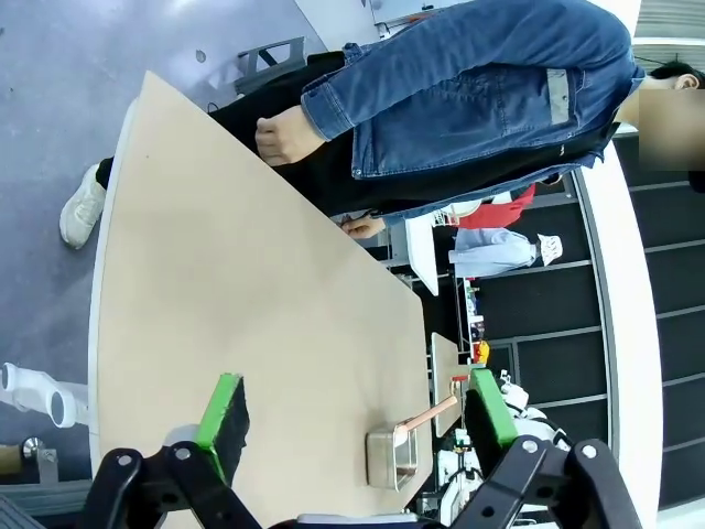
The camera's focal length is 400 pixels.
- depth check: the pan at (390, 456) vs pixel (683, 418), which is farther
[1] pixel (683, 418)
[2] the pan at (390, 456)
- [1]
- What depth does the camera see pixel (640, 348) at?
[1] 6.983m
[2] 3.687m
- [2]
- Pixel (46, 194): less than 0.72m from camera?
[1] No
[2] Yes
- [1]
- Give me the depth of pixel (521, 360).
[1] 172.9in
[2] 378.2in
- [1]
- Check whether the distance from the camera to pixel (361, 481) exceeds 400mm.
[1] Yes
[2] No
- [1]
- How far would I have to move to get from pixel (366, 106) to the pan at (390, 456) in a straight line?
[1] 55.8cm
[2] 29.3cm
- [1]
